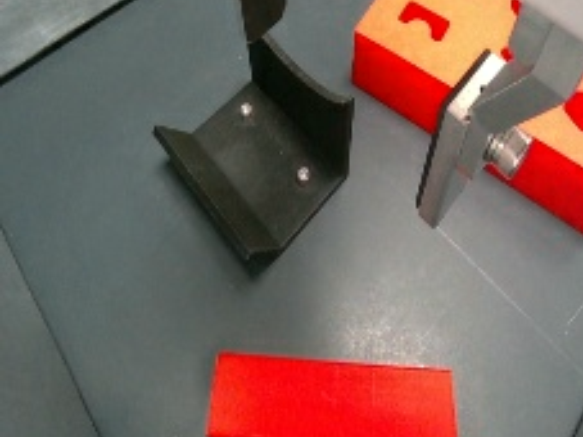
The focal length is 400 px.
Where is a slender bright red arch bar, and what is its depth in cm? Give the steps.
Position in the image: (291, 404)
Endpoints: (212, 398), (456, 417)
Size in pixels = √((456 − 212)² + (417 − 398)²) = 245 px
Physical size ≈ 14.8 cm
Distance from the camera = focal length × physical size ÷ size in pixels = 400 × 14.8 ÷ 245 = 24.2 cm
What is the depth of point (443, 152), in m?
0.123
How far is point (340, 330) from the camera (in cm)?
28.7
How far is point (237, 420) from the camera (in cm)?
23.9
